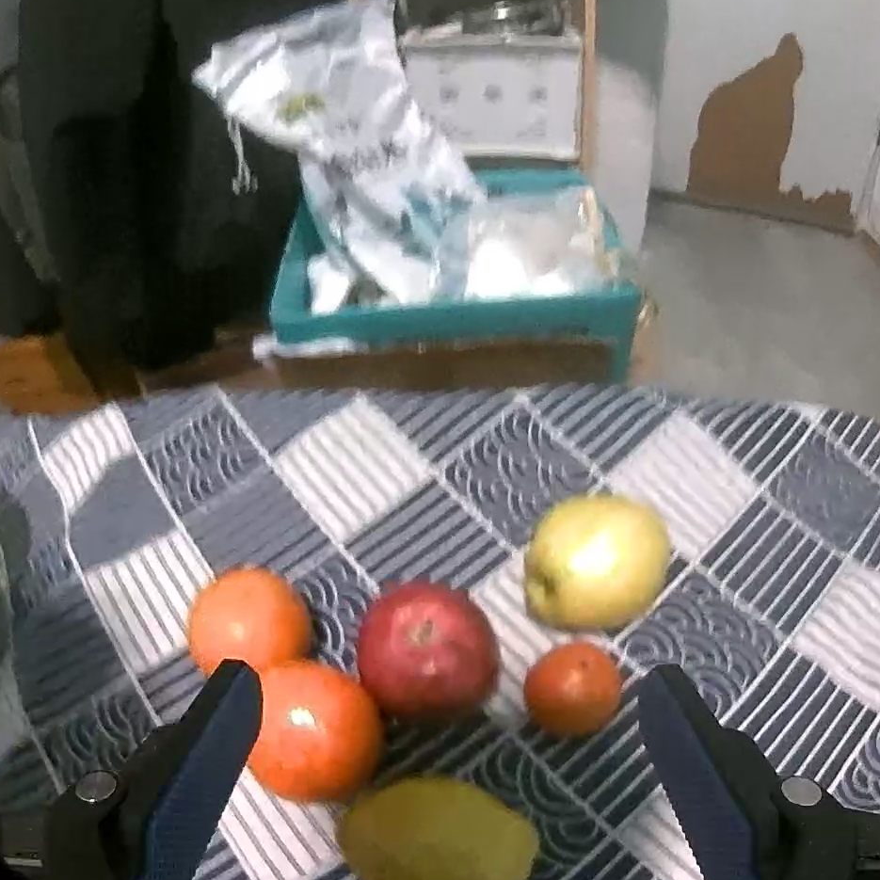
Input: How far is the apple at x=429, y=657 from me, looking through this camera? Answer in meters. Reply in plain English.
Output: The estimated depth of the apple at x=429, y=657 from the camera is 0.246 m.
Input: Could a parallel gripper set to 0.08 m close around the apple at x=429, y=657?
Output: Yes
